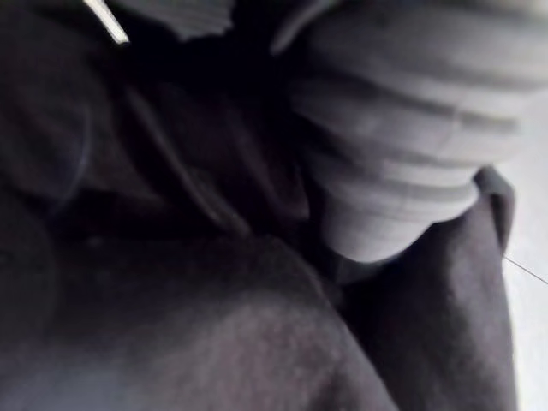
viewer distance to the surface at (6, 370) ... 6.0 centimetres
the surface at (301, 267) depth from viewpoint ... 7.3 centimetres
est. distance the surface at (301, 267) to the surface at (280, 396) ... 3.0 centimetres
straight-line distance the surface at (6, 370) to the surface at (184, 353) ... 4.8 centimetres
